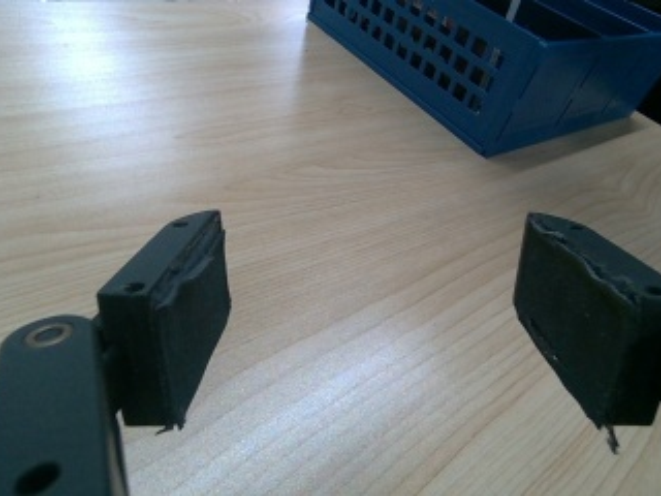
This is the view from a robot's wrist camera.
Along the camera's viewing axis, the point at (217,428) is 16.5 cm out.
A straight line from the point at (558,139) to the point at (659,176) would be 9.3 cm long.
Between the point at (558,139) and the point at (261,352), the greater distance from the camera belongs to the point at (558,139).
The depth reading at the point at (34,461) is 5.0 cm.
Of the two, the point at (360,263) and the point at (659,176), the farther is the point at (659,176).
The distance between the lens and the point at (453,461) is 17.3 cm.
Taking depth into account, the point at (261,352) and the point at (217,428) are 3.5 cm apart.
